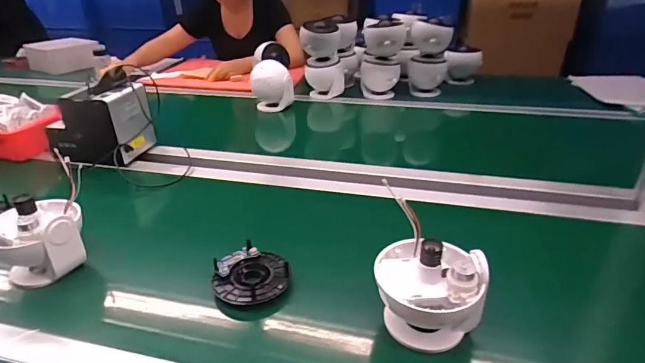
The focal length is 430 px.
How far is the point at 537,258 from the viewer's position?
1.015 metres

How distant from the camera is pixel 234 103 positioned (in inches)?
75.24

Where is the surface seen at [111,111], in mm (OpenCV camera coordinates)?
(-417, -138, 844)

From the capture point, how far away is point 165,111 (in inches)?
83.03

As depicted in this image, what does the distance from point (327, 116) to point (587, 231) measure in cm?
77.8

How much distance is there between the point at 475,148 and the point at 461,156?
2.47 inches

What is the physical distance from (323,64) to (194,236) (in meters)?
0.617

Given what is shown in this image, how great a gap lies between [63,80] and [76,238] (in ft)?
4.976

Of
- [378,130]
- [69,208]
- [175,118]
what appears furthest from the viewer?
[175,118]

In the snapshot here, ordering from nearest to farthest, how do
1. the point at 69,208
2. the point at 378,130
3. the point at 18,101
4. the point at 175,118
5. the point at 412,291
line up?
the point at 412,291 < the point at 69,208 < the point at 18,101 < the point at 378,130 < the point at 175,118

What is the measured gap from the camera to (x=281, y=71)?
1.159 m

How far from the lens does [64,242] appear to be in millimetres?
565

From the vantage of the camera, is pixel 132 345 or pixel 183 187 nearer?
pixel 132 345

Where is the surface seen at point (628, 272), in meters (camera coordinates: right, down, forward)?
(0.597, 0.178, 0.832)

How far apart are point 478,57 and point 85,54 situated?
1.510 m

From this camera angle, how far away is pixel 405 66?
1.304 m

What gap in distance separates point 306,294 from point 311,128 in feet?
1.739

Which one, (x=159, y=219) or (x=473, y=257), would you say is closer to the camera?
(x=473, y=257)

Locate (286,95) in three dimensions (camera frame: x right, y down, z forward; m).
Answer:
(-0.100, -0.239, 1.182)

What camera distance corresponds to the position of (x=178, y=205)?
3.325ft

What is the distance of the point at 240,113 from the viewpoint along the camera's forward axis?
6.297 ft

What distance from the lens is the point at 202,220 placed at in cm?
104.4
